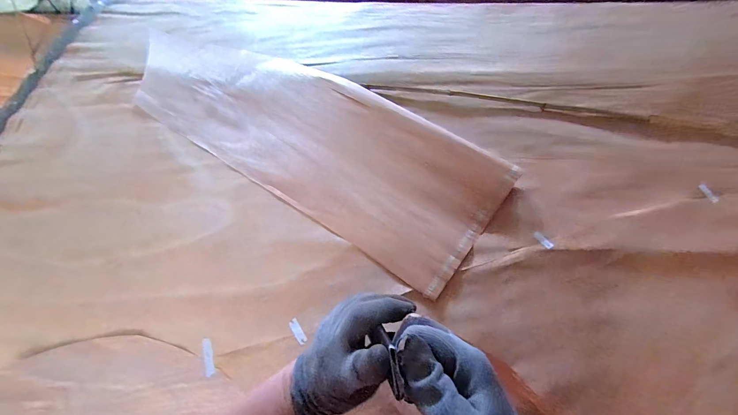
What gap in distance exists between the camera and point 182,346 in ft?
1.601

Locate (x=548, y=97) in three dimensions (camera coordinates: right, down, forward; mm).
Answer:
(416, -256, 721)

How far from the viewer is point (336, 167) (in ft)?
2.087

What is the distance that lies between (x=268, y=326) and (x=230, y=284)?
0.107m

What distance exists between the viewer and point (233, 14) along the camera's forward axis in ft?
3.449

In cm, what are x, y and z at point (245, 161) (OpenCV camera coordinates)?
(-26.0, -9.6, 65.5)

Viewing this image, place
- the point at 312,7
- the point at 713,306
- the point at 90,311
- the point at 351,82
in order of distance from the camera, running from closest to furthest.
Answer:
1. the point at 713,306
2. the point at 90,311
3. the point at 351,82
4. the point at 312,7

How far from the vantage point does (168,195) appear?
62.2cm

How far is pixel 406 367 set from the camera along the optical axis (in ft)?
0.625

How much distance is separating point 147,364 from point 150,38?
0.920 m

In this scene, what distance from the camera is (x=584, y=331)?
1.518 feet

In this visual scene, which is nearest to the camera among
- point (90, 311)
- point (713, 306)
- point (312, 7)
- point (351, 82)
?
point (713, 306)

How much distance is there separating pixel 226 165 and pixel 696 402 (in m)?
0.862

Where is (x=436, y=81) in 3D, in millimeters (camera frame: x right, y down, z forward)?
(162, -300, 742)

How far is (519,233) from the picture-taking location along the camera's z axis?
1.778 ft

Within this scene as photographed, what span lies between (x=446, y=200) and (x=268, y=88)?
1.645 feet

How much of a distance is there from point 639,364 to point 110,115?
1.145m

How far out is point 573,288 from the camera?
0.488 meters

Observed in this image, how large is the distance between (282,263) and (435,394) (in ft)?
1.351

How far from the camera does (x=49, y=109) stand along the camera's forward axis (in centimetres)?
81.4

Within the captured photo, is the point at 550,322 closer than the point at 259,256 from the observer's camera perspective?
Yes

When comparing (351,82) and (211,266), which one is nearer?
(211,266)

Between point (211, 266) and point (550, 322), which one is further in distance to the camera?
point (211, 266)
